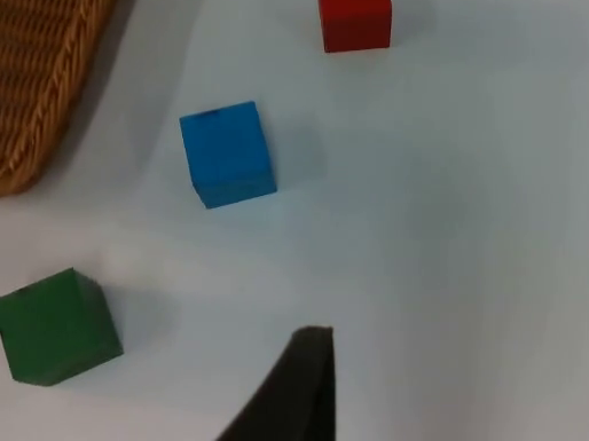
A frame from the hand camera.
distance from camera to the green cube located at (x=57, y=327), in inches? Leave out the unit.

15.8

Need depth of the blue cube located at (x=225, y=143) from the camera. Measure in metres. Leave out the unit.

0.443

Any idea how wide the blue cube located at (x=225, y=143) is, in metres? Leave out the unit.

0.050

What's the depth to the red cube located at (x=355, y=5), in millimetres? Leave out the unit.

481

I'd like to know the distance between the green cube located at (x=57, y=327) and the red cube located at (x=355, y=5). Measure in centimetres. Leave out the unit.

27.7

